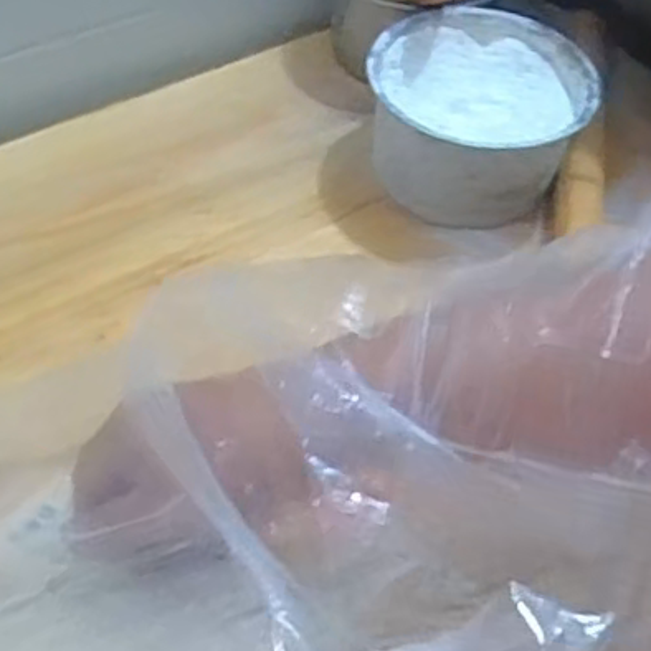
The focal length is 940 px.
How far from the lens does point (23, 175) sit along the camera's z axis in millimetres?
579

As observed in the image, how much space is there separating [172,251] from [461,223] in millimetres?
175

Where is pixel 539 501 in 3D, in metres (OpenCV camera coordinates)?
(0.070, 0.058, 0.322)

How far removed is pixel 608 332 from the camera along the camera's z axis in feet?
1.024

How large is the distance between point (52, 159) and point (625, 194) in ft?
1.213

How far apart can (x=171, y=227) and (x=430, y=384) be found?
27.8cm

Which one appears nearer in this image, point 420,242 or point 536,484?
point 536,484

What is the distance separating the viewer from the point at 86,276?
1.749 ft

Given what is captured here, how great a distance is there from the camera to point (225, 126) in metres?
0.621

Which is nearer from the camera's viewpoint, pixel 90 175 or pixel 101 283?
pixel 101 283

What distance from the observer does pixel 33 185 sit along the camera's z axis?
576 mm

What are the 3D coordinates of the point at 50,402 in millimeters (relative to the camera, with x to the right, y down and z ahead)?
(-143, 40, 483)

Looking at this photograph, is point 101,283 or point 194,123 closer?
point 101,283

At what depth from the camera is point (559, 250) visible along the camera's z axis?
340 mm

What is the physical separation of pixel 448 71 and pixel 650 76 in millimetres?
167

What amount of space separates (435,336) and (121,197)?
0.997 feet

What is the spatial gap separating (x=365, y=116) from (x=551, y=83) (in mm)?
121

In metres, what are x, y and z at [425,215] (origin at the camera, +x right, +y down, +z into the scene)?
(0.060, -0.067, 0.573)

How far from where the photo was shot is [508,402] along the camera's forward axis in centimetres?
32.6

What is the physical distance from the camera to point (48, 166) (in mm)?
586

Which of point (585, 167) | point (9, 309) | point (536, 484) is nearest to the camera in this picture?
point (536, 484)

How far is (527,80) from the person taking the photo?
58.5cm

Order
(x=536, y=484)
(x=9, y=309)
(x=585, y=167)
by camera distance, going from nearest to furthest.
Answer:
(x=536, y=484) → (x=9, y=309) → (x=585, y=167)
